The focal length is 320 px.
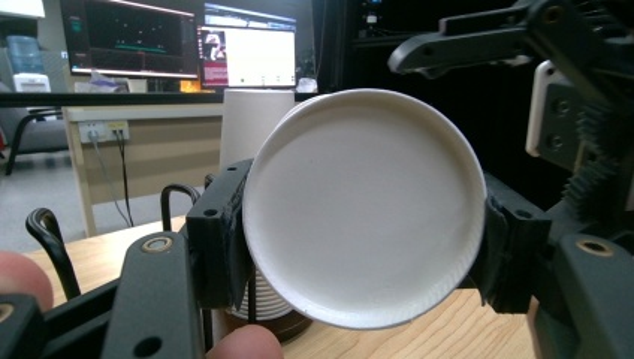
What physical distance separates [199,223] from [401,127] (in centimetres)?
5.7

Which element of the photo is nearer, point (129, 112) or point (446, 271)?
point (446, 271)

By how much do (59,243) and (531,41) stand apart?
0.732 feet

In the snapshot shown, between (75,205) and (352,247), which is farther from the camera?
(75,205)

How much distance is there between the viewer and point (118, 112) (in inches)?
51.81

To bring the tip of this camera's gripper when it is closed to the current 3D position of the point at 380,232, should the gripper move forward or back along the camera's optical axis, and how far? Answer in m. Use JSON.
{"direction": "back", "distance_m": 0.026}

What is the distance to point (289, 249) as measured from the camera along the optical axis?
86 mm

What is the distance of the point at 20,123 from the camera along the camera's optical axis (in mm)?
2682

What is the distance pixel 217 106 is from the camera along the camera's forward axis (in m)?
1.587

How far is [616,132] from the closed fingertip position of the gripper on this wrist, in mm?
98

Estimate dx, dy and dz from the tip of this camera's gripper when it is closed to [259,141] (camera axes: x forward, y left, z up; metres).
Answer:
(0.124, 0.052, 0.034)

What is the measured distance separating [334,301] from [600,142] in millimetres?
112

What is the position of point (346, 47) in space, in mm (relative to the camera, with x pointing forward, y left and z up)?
(1409, -134, 573)

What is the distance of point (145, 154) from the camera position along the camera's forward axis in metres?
1.422

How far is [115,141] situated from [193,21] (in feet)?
2.746

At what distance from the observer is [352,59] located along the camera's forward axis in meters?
1.431

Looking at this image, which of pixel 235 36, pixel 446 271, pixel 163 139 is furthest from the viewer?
pixel 235 36

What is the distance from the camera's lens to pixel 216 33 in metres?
1.836

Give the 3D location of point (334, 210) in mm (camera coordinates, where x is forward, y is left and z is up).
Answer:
(87, -5, -8)

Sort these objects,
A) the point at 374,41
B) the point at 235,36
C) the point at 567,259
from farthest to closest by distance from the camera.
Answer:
the point at 235,36
the point at 374,41
the point at 567,259

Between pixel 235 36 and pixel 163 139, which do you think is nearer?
pixel 163 139

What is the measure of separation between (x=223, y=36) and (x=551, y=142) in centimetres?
198.7

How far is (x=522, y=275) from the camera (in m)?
0.074

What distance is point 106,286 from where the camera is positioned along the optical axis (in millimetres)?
69

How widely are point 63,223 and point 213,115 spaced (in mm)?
1177

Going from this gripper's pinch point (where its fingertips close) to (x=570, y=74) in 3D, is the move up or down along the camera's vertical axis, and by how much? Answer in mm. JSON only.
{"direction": "up", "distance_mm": 42}

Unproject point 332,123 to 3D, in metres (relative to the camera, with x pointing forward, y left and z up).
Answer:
(0.088, -0.005, 0.015)
